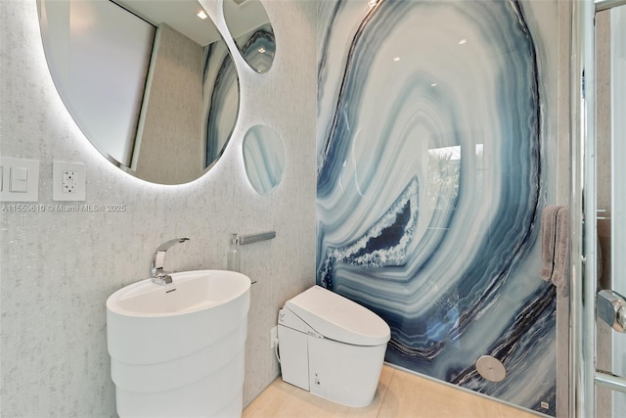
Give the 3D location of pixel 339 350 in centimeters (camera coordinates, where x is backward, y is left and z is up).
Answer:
(-145, -15, -79)

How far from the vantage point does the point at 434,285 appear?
172 centimetres

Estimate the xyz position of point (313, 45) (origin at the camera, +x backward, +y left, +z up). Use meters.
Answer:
(-2.04, 0.00, 1.28)

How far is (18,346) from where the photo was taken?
706 mm

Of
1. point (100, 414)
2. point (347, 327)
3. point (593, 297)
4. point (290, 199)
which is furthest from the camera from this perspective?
point (290, 199)

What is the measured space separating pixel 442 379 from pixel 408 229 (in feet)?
3.24

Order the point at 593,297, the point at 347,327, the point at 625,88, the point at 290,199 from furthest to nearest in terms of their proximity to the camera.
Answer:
1. the point at 290,199
2. the point at 347,327
3. the point at 625,88
4. the point at 593,297

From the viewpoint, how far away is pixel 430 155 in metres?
1.71

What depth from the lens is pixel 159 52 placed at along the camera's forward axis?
108 cm

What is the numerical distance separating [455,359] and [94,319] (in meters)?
1.90

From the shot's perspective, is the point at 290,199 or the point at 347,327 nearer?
the point at 347,327

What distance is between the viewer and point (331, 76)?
2053 millimetres

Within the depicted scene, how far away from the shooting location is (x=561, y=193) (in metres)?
1.40

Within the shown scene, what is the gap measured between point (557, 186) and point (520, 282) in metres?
0.57

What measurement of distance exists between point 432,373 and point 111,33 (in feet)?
7.90

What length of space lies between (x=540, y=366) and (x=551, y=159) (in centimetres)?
116

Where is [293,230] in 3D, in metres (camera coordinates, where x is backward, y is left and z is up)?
(-1.84, 0.13, -0.15)

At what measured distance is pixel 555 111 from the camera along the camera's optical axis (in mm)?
1411

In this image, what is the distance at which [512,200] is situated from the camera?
1511mm

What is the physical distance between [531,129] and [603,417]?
52.7 inches

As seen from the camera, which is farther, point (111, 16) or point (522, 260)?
point (522, 260)

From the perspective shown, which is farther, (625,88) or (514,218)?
(514,218)

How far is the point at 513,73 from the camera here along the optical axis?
1.50m
